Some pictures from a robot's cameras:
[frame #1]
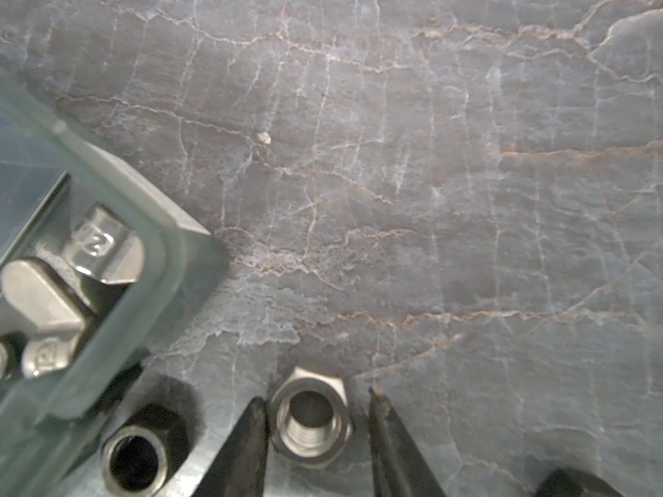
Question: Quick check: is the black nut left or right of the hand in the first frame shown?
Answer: Left

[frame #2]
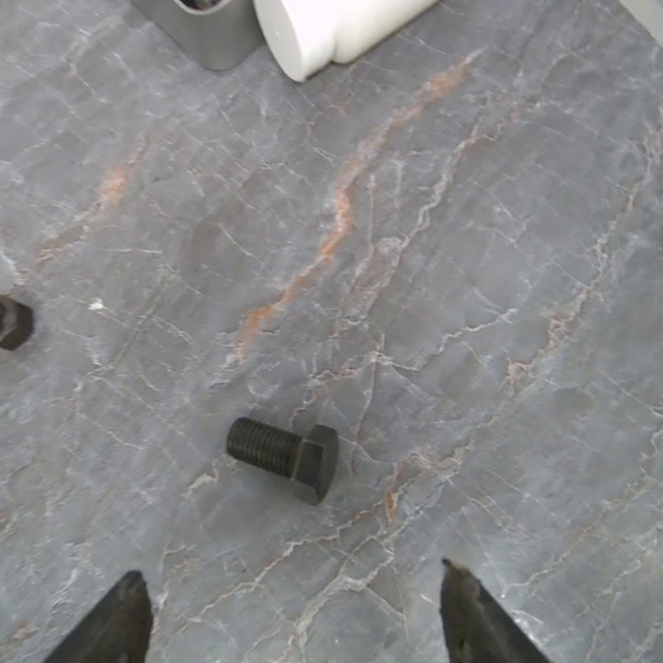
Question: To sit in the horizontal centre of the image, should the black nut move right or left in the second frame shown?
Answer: Right

